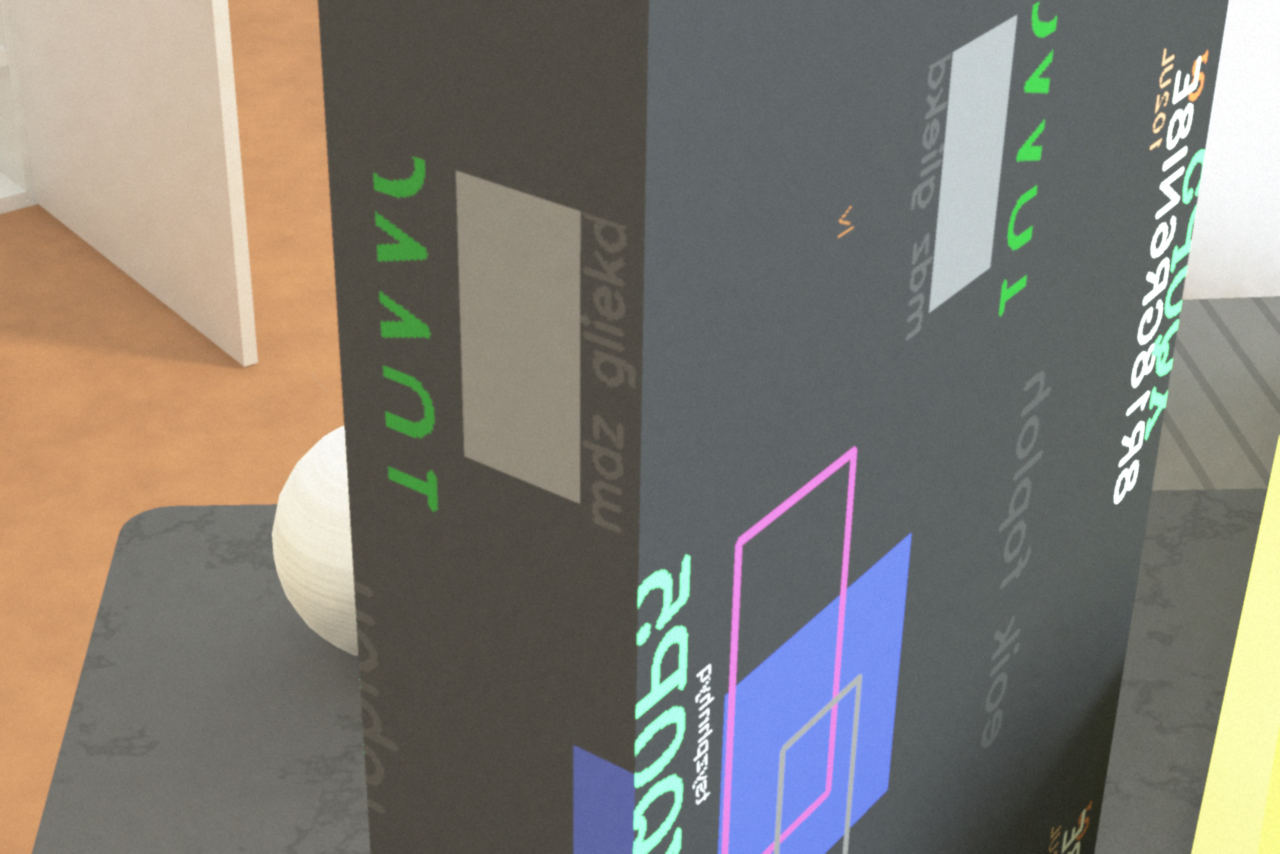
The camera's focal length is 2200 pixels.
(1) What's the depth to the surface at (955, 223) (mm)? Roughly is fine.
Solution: approximately 351 mm
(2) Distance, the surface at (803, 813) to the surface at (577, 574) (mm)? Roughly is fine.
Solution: approximately 89 mm
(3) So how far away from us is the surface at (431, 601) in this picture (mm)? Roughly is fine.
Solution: approximately 332 mm
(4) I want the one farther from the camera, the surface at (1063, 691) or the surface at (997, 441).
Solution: the surface at (1063, 691)
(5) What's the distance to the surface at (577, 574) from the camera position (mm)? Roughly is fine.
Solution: approximately 310 mm
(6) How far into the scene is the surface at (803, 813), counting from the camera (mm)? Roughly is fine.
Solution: approximately 376 mm
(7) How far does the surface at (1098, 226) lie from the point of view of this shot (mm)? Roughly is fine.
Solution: approximately 403 mm
